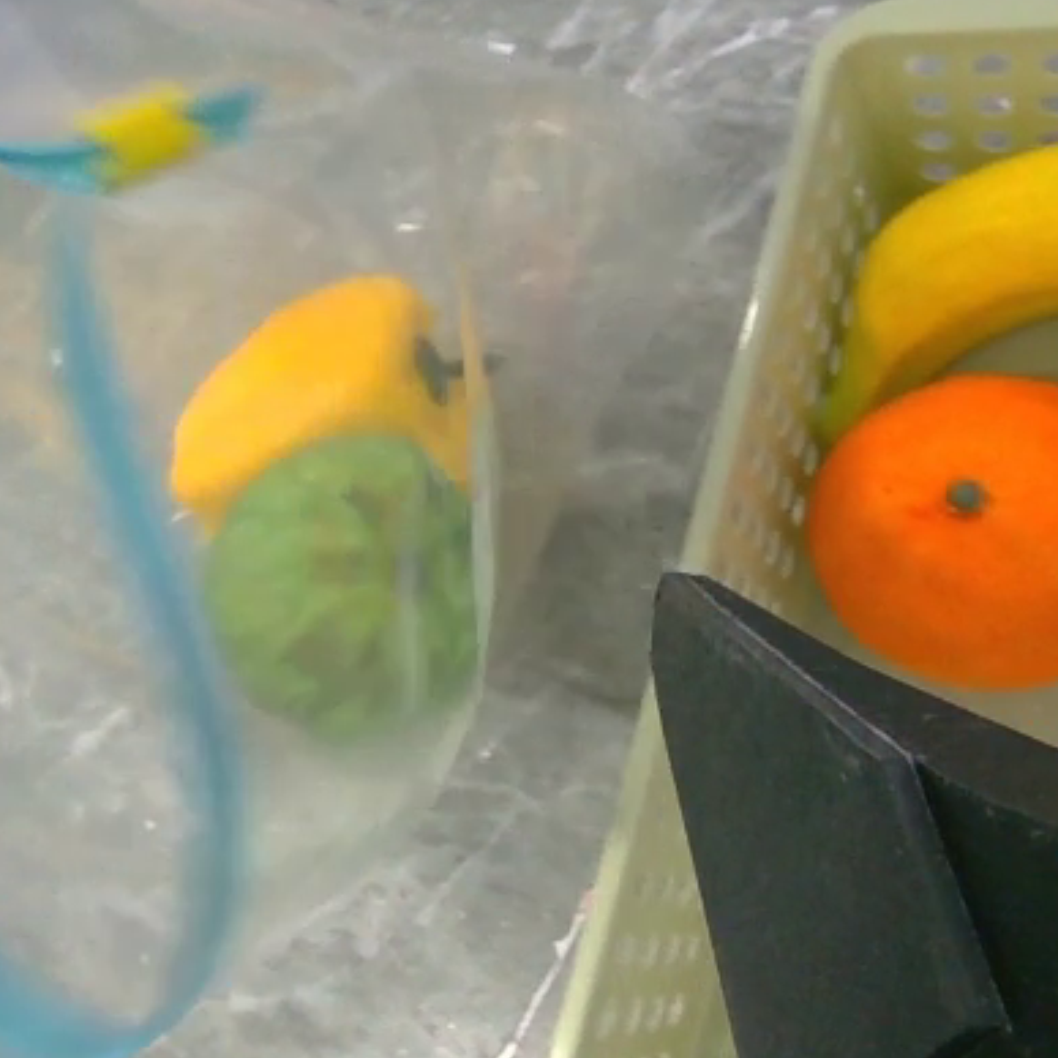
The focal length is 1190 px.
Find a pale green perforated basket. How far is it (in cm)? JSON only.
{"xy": [958, 77], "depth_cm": 29.4}
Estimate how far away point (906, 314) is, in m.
0.296
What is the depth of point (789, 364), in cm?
29.9
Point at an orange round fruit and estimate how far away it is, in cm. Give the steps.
Position in the image: (983, 497)
Edge pixels: (985, 374), (985, 688)
Apparent span = 688 − 374 = 314 px
Physical span ≈ 7.1 cm
Distance = focal length × physical span ÷ apparent span = 1190 × 7.1 ÷ 314 = 26.9 cm
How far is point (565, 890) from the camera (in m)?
0.344
